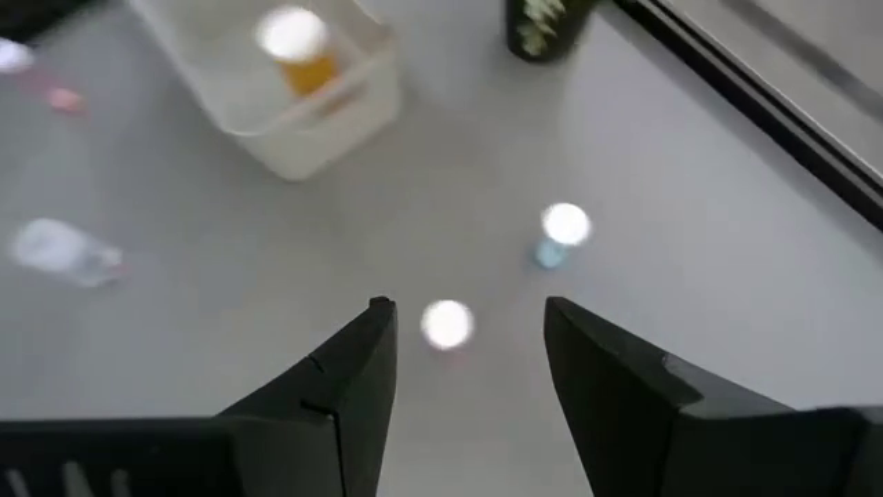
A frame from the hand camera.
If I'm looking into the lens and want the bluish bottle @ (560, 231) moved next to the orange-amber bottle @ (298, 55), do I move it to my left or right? Right.
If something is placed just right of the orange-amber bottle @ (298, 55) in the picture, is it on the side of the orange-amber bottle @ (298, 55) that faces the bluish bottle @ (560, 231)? Yes.
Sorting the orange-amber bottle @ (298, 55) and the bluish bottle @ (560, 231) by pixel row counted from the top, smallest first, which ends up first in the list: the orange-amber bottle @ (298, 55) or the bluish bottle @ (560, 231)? The orange-amber bottle.
